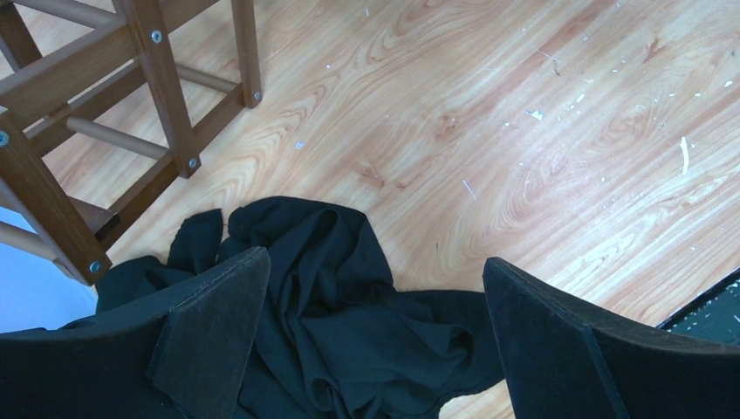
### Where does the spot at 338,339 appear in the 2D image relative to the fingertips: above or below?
Below

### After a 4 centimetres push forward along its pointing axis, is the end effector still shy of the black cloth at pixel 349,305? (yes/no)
Yes

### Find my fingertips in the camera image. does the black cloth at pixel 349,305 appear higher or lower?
Lower

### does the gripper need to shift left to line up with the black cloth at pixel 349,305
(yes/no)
Yes

